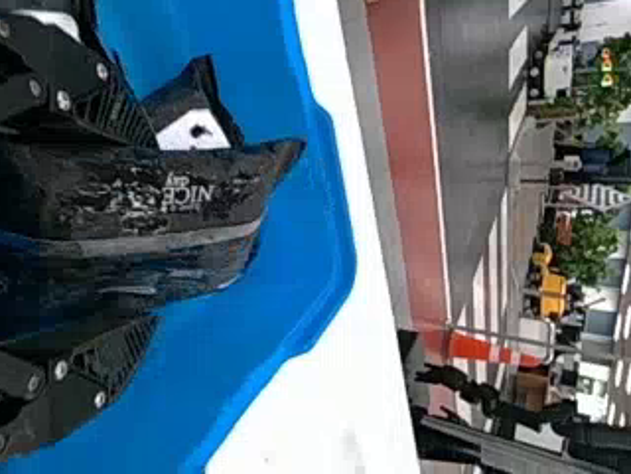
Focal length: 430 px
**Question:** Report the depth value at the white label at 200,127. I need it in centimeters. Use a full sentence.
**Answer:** The white label at 200,127 lies at roughly 23 centimeters from the camera.

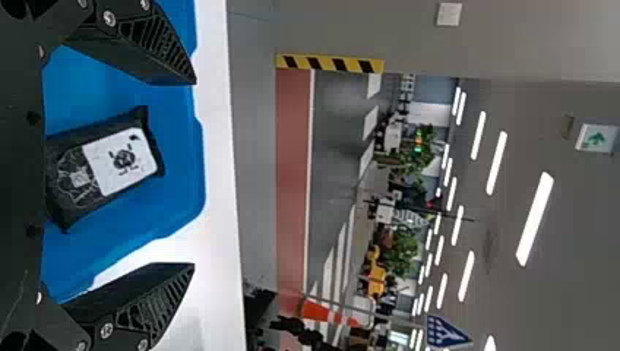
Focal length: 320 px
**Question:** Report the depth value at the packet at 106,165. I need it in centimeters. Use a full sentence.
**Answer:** The packet at 106,165 lies at roughly 32 centimeters from the camera.

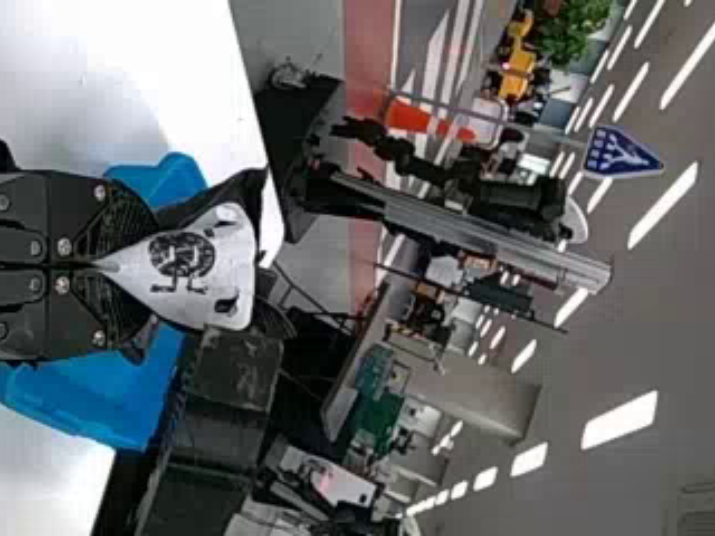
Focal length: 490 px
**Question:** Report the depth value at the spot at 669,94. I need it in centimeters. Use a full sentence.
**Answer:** The spot at 669,94 lies at roughly 673 centimeters from the camera.

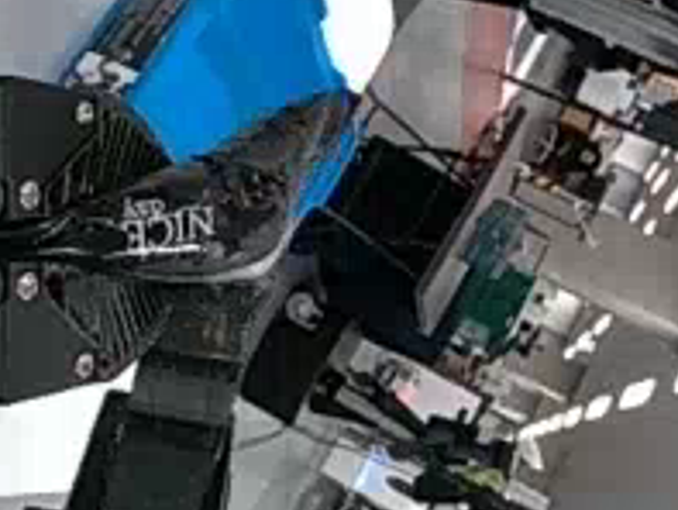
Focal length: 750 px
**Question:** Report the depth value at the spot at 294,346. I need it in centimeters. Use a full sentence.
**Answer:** The spot at 294,346 lies at roughly 332 centimeters from the camera.

